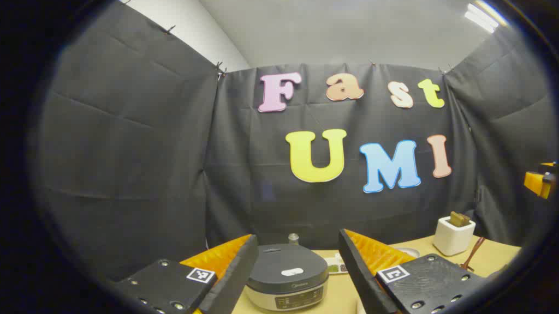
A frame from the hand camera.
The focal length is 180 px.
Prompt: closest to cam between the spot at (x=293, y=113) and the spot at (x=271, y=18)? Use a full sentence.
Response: When the spot at (x=293, y=113) and the spot at (x=271, y=18) are compared by distance to the camera, the closer is the spot at (x=293, y=113).

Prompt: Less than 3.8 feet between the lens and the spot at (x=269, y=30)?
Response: No

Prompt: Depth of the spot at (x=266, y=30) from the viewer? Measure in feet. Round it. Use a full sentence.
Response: The range from the camera to the spot at (x=266, y=30) is 7 feet.

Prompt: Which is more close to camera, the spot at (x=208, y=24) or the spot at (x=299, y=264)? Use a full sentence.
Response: In this photo, of the spot at (x=208, y=24) and the spot at (x=299, y=264), the one closer to the camera is the spot at (x=299, y=264).

